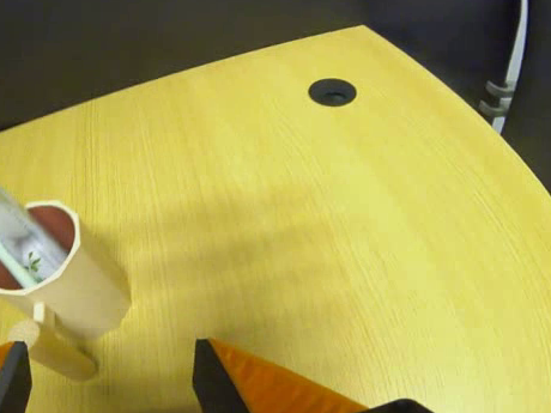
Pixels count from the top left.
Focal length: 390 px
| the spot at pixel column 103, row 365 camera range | 0.238 m. |
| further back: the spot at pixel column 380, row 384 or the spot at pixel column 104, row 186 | The spot at pixel column 104, row 186. |
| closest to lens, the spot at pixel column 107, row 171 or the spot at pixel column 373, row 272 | The spot at pixel column 373, row 272. |
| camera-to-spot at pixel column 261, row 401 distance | 0.105 m. |
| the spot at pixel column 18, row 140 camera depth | 0.433 m. |
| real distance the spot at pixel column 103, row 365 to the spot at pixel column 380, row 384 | 0.195 m. |
